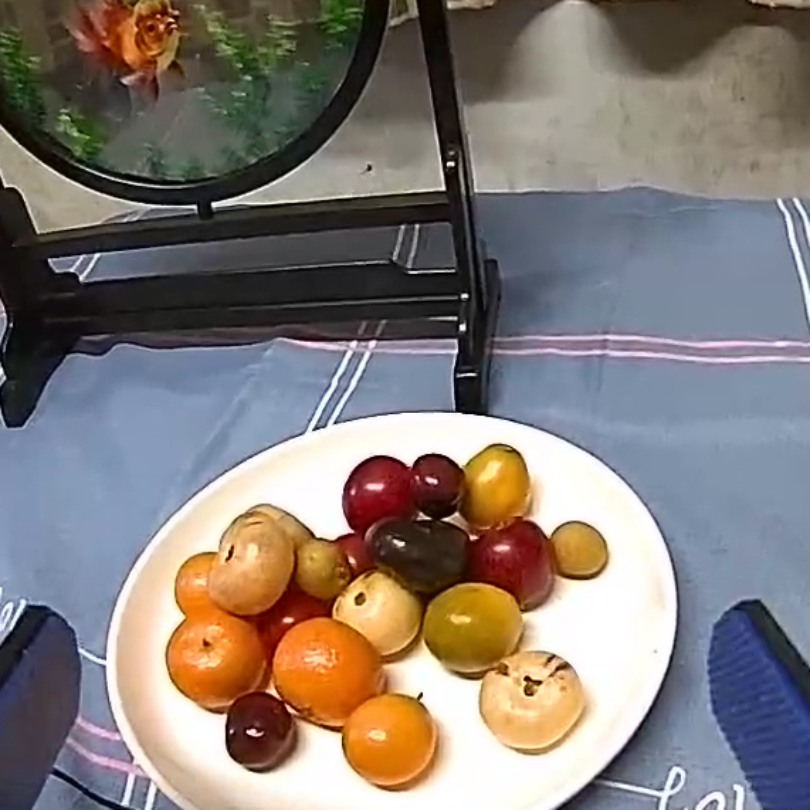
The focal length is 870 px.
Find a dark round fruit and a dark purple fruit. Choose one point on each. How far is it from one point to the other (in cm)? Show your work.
Dark round fruit: at (257, 729), depth ≈ 33.3 cm
Dark purple fruit: at (423, 551), depth ≈ 36.9 cm
Gap across the image ≈ 9.7 cm
Depth gap = 36.9 − 33.3 = 3.6 cm
Straight-line distance = √(gap across the image² + depth gap²) = √(9.7² + 3.6²) = 10.3 cm
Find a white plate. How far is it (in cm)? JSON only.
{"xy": [612, 627], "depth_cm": 36.4}
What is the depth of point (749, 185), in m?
1.113
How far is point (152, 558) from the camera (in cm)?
42.2
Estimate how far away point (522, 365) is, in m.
0.545
